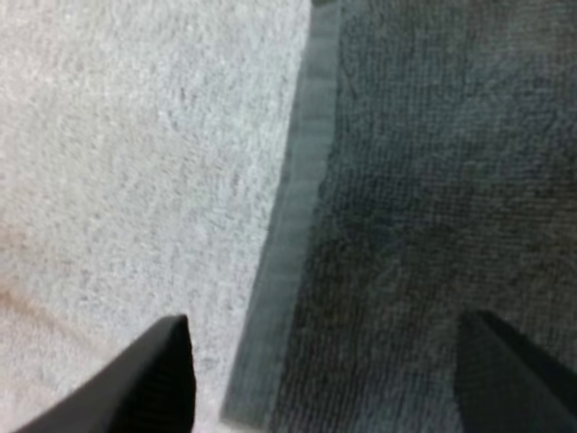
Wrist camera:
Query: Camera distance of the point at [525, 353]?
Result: 0.111 m
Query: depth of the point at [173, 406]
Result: 0.084 m
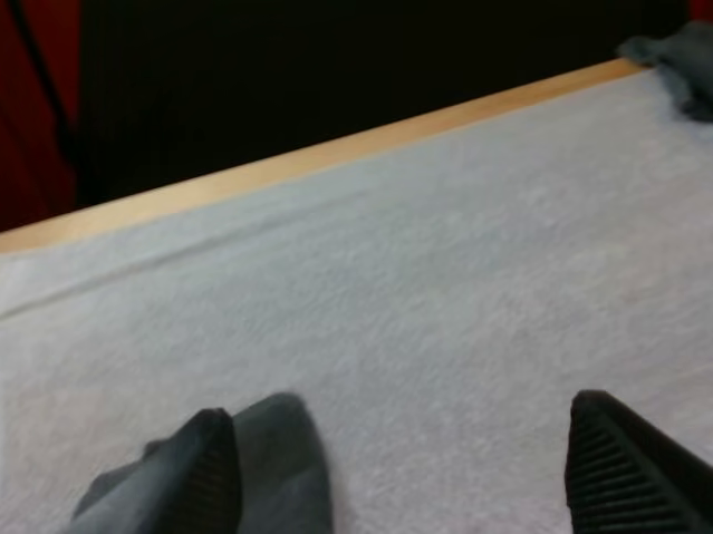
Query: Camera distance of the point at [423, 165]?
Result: 0.645 m
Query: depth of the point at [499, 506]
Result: 0.357 m
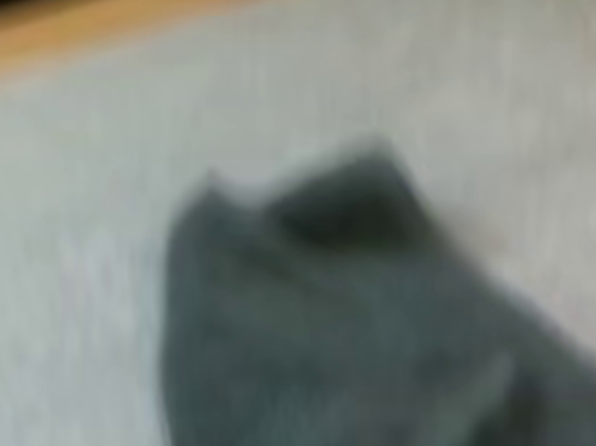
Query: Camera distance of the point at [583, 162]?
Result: 0.634 m
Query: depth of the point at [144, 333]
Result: 0.520 m
